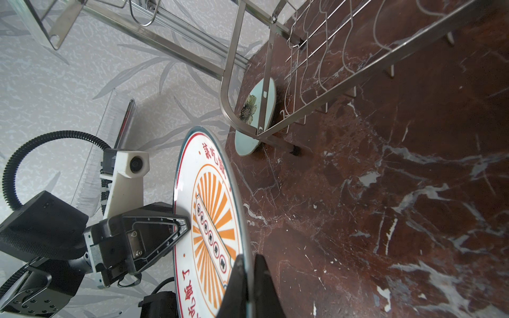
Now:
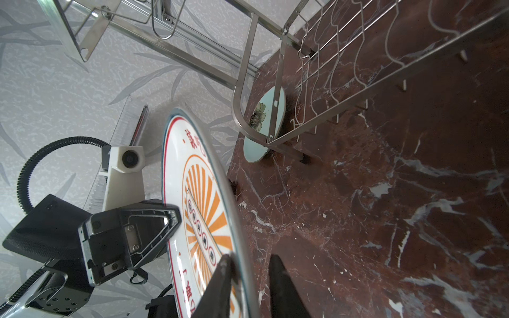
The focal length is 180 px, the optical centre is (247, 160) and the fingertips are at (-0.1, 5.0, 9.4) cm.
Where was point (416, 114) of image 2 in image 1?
[404, 102]
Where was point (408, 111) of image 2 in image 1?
[396, 99]
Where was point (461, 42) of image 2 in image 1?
[447, 23]
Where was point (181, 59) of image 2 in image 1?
[168, 50]
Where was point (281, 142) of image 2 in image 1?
[270, 134]
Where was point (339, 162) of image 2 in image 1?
[329, 152]
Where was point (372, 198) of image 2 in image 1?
[361, 188]
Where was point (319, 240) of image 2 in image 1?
[310, 231]
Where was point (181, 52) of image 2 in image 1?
[167, 42]
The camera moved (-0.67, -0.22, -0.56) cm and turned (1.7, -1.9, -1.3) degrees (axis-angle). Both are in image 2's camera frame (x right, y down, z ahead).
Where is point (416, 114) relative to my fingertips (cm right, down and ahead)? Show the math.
In image 1: (404, 102)
Lens distortion: small
With the camera's turn undone = (404, 102) rotated by (-1.7, 1.9, 1.3) degrees = (415, 110)
Disparity in y = 110 − 114 = -4 px, too small to triangulate
Depth by eye ≈ 18.7 cm
Right of the camera ≈ 17.6 cm
Down from the camera ≈ -4.5 cm
Offset = (right, down, depth) − fingertips = (17.6, -4.5, 18.7) − (-0.1, 5.0, 9.4) = (17.7, -9.5, 9.3) cm
Is that point where the fingertips would close? no
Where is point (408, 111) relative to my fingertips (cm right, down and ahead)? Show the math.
In image 1: (396, 99)
Lens distortion: small
With the camera's turn undone = (396, 99) rotated by (-1.7, 1.9, 1.3) degrees = (406, 107)
Disparity in y = 107 − 111 = -4 px, too small to triangulate
Depth by eye ≈ 19.5 cm
Right of the camera ≈ 17.6 cm
Down from the camera ≈ -5.0 cm
Offset = (right, down, depth) − fingertips = (17.6, -5.0, 19.5) − (-0.1, 5.0, 9.4) = (17.7, -10.0, 10.1) cm
Is that point where the fingertips would close? no
